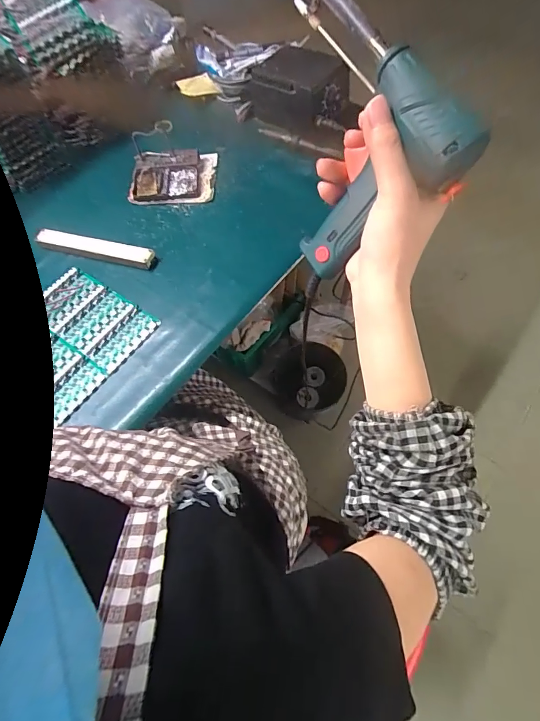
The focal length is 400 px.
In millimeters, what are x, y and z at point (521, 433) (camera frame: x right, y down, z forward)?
(745, 216, 1173)

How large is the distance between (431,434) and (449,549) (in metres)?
0.084

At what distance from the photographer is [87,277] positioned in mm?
602

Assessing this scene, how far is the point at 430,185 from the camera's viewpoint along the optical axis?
0.259m

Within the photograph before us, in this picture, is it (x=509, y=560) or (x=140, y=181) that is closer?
(x=140, y=181)

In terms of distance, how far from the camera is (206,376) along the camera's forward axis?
0.688m

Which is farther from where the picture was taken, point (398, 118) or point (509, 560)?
point (509, 560)

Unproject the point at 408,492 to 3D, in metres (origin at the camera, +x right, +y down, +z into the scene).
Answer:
(0.103, 0.098, 0.295)

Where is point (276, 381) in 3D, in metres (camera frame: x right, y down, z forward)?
(0.020, 0.063, 1.210)

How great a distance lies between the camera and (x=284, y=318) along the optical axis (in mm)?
1219

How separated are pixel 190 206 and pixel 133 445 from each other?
48.7cm

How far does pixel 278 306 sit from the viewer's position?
1238mm

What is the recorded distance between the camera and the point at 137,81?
2.562 feet

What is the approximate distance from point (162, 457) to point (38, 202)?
63.8 cm

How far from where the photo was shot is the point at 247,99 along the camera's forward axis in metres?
0.744

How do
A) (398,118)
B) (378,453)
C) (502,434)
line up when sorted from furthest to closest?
(502,434), (378,453), (398,118)

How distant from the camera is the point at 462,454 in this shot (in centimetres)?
29.1

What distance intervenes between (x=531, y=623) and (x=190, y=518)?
119.1 cm

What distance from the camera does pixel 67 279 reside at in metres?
0.600

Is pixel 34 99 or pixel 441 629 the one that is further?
pixel 441 629

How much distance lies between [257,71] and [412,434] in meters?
0.704

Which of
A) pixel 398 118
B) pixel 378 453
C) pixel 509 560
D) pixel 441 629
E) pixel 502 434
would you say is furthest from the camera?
pixel 502 434

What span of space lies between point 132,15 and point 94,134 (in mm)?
299
